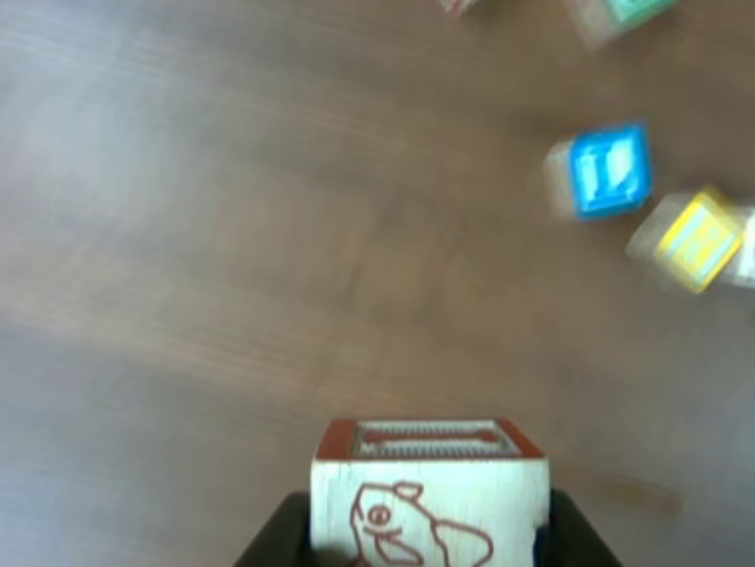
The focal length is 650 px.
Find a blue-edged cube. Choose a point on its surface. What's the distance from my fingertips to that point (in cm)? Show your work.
Where the fingertips would meet: at (425, 528), depth ≈ 9.5 cm
Blue-edged cube: at (599, 161), depth ≈ 26.5 cm
Ahead = object depth − fingertip depth = 26.5 − 9.5 = 17.0 cm
Right of the fingertips ≈ 7.0 cm
Down from the fingertips ≈ -9.1 cm
Distance = √(ahead² + right² + down²) = √(17.0² + 7.0² + (-9.1)²) = 20.5 cm
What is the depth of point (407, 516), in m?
0.084
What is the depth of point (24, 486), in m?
0.291
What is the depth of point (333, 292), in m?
0.292
